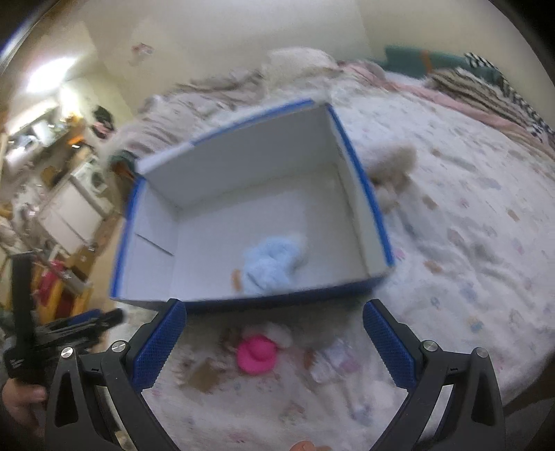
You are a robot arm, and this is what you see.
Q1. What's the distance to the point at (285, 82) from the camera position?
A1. 90.7cm.

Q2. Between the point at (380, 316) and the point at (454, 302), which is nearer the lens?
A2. The point at (380, 316).

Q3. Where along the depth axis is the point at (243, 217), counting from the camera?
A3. 34.3cm.

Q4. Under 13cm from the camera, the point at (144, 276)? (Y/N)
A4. N.

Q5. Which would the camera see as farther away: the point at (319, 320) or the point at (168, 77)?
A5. The point at (168, 77).

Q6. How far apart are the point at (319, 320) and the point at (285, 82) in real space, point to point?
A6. 114.9cm.

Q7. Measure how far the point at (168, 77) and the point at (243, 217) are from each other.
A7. 169.8cm.

